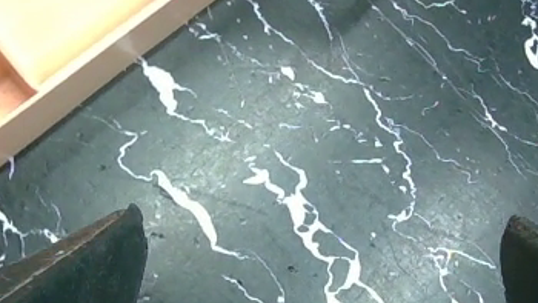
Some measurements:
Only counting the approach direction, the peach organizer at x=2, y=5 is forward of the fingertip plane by fifteen centimetres.
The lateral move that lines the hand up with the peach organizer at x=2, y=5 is fifteen centimetres to the left.
